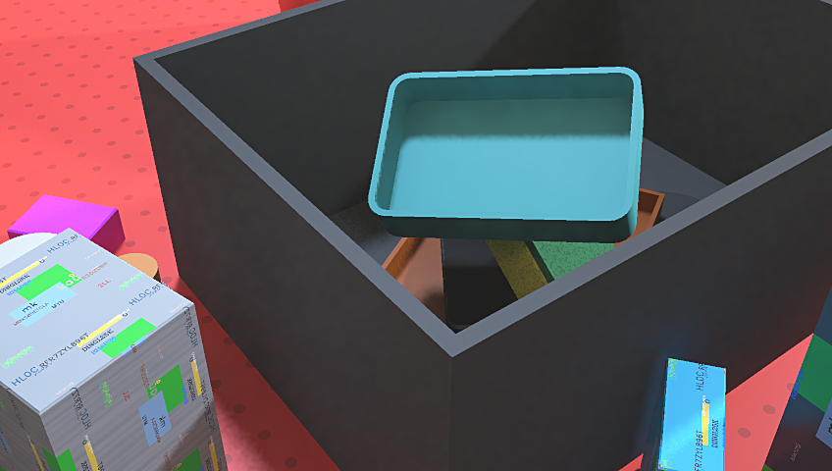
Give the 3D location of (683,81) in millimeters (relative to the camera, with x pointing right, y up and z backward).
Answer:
(209, 120, -724)

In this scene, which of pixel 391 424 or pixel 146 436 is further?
pixel 391 424

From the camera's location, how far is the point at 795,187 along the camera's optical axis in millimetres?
469

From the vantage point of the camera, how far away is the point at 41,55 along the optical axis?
0.901 m

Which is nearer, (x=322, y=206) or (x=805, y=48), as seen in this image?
(x=805, y=48)

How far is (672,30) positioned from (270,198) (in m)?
0.402

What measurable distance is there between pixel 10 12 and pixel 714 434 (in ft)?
2.794

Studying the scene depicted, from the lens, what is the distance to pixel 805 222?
1.641 feet

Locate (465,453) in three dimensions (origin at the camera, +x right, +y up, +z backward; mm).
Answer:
(21, -94, -401)

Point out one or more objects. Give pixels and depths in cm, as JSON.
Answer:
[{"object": "tray", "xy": [511, 155], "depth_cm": 54.1}]

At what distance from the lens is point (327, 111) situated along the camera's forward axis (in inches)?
25.29

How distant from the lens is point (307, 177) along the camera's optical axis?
663 millimetres

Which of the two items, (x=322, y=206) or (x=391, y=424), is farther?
(x=322, y=206)

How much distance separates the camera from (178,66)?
1.814 ft

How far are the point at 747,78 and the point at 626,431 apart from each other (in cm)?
30.9

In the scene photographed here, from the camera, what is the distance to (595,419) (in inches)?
18.30

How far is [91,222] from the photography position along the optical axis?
0.647 metres

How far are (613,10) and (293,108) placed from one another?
0.293 m
